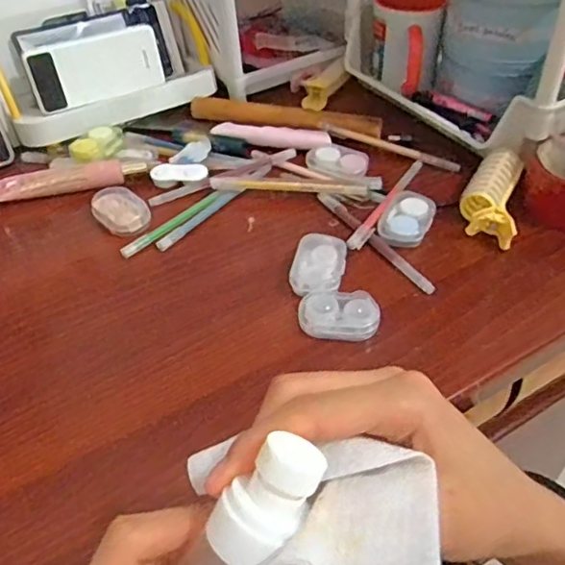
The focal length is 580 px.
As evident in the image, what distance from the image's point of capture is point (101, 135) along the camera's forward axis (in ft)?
1.953

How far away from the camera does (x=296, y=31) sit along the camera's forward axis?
31.31 inches

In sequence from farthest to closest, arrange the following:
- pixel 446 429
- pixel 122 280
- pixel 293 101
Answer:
pixel 293 101 > pixel 122 280 > pixel 446 429

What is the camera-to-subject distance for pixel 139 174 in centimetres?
56.9

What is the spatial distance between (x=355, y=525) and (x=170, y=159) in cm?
48.2

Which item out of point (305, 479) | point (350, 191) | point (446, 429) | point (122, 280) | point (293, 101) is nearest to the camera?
point (305, 479)

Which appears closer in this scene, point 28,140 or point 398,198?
point 398,198

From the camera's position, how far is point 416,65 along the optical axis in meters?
0.642

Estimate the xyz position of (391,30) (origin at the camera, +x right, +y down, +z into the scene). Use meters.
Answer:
(0.121, -0.280, 0.645)

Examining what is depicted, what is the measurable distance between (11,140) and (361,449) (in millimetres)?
538

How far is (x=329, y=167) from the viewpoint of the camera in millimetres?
567

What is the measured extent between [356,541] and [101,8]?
0.680m

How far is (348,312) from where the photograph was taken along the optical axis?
1.413 ft

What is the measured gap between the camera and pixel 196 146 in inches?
23.71

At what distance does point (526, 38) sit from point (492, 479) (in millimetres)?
488

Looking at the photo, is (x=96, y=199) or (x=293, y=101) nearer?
(x=96, y=199)

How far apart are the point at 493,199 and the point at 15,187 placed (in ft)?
1.430

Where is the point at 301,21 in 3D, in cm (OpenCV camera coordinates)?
(2.6, -36.6, 81.7)

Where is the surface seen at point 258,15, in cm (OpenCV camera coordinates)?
(-3.2, -36.4, 79.4)

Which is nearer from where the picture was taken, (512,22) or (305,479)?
(305,479)

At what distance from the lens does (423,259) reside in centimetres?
50.3

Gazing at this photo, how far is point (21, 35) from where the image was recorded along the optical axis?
0.646m

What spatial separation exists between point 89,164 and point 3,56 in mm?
200
